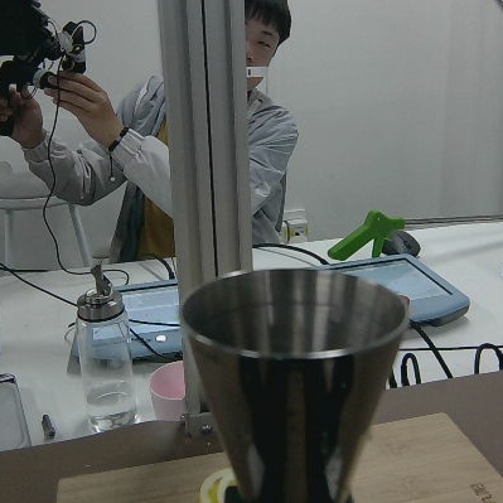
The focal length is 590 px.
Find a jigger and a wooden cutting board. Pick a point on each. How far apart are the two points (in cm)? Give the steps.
Jigger: at (276, 342), depth: about 15.7 cm
Wooden cutting board: at (419, 459), depth: about 46.1 cm
Offset across the image: about 20.8 cm
Depth offset = 46.1 - 15.7 = 30.4 cm
Distance = sqrt(offset across the image^2 + depth offset^2) = sqrt(20.8^2 + 30.4^2) = 36.8 cm
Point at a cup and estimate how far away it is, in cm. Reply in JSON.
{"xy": [167, 382], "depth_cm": 66.5}
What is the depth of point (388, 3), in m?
2.468
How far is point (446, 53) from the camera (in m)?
2.579
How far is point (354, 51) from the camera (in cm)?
249.3
